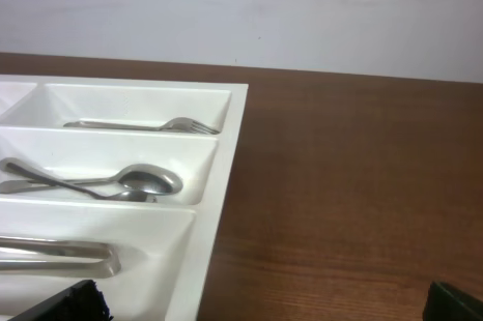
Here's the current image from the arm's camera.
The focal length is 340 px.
Guess how far the small spoon at pixel column 147, row 177 is from the lens. Use a full sentence. -> The small spoon at pixel column 147, row 177 sits 36.1 cm from the camera.
Guess how far the fork at pixel column 182, row 124 is from the lens. Use a full sentence. -> The fork at pixel column 182, row 124 sits 43.3 cm from the camera.
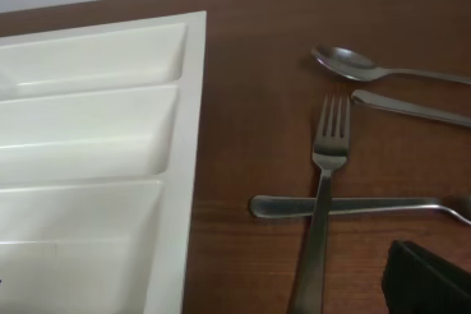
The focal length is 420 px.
Guess how far the shiny metal utensil at pixel column 350, row 64 is from the lens. Use a full sentence. -> The shiny metal utensil at pixel column 350, row 64 sits 39.4 cm from the camera.
Guess how far the fork at pixel column 331, row 147 is from the lens. Use a full sentence. -> The fork at pixel column 331, row 147 sits 33.3 cm from the camera.
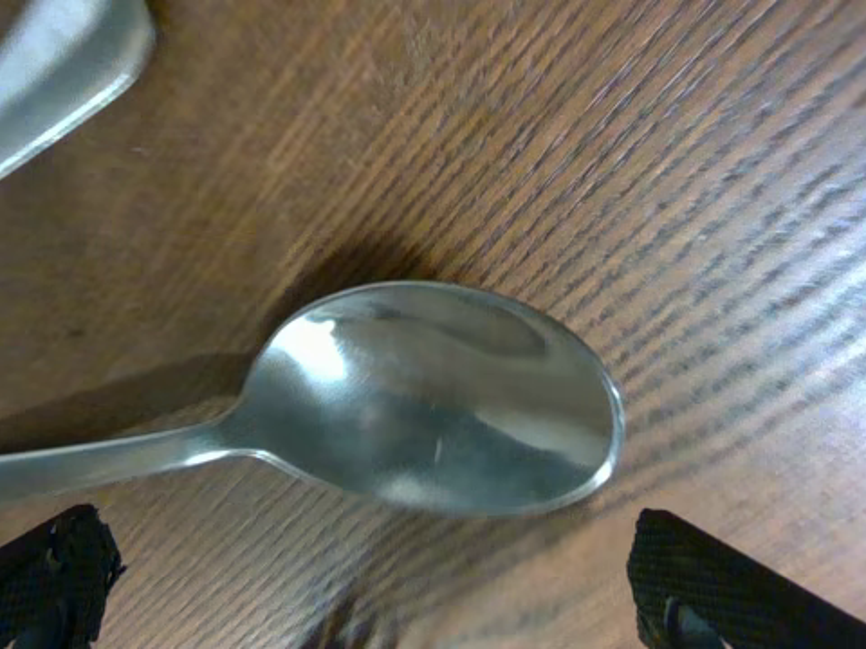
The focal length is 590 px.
Guess how far the shiny metal utensil at pixel column 430, row 399 is from the lens. Use a full sentence. -> The shiny metal utensil at pixel column 430, row 399 sits 10.3 cm from the camera.
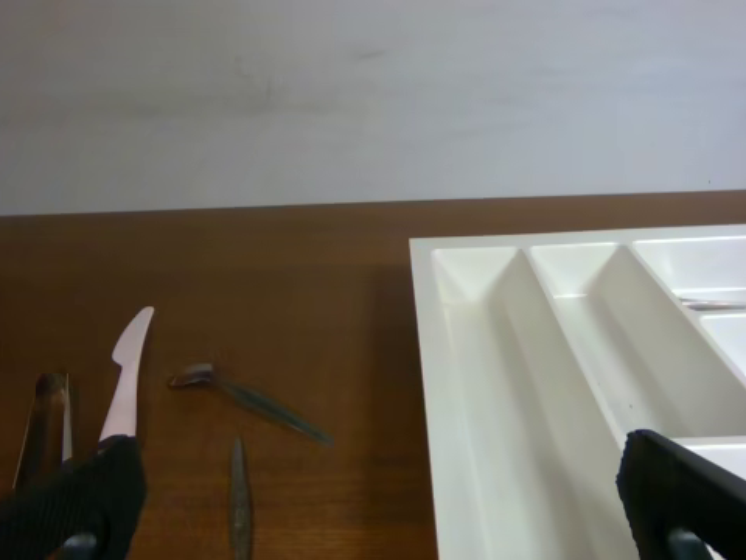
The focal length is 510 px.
Guess how far the knife at pixel column 120, row 422 is from the lens. Use a full sentence. -> The knife at pixel column 120, row 422 sits 32.7 cm from the camera.
